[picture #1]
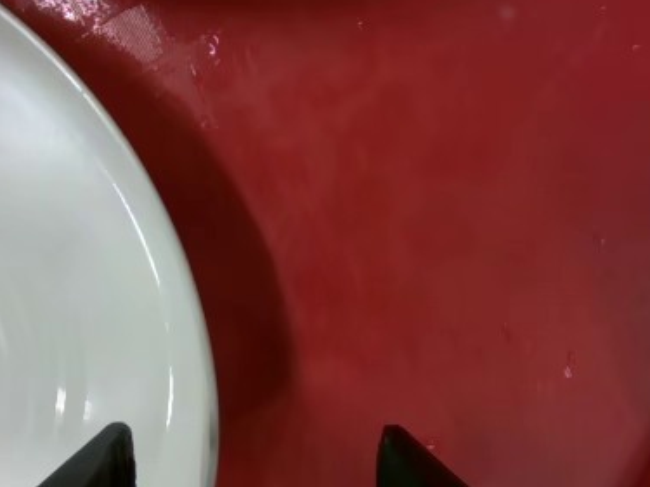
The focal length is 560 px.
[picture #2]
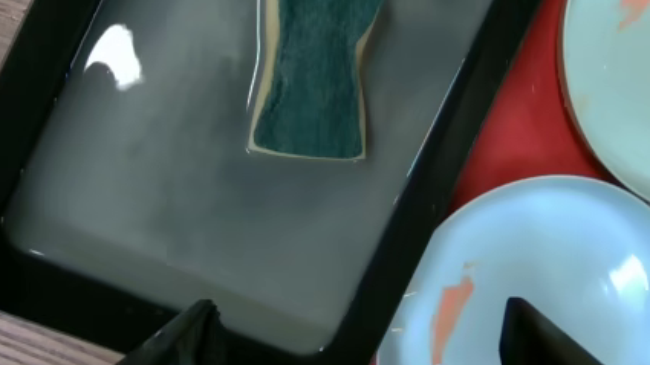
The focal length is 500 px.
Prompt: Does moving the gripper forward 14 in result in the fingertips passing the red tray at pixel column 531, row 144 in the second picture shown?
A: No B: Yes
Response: B

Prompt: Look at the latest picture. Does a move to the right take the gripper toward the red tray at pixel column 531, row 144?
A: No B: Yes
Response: B

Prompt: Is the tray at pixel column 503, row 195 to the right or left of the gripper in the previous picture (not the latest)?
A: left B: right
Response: B

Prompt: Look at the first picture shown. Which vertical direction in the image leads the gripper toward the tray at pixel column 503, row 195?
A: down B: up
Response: B

